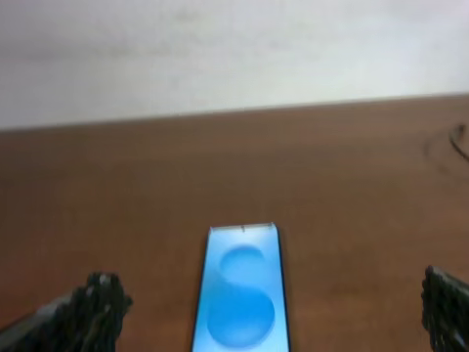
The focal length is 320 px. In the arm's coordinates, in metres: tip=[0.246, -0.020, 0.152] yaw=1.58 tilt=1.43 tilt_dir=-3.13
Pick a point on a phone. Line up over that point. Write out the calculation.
Phone: pixel (241, 306)
Where the gripper would land: below the image
Error right in the image ~ -0.032 m
Error up in the image ~ 0.101 m
Image right, in the arm's axes = (cos(yaw), sin(yaw)) = (cos(1.58), sin(1.58)) = (-0.009, 1.000)
Image up, in the arm's axes = (-sin(yaw), cos(yaw)) = (-1.000, -0.009)
Move = error right * image right + error up * image up = -0.032 * (-0.009, 1.000) + 0.101 * (-1.000, -0.009) = (-0.101, -0.033) m
Target = tip + move = (0.246, -0.020) + (-0.101, -0.033) = (0.145, -0.053) m
Distance to move = sqrt((-0.101)**2 + (-0.033)**2) = 0.106 m
Lined up before the move (within 0.02 m)? 0.106 >= 0.02, so no
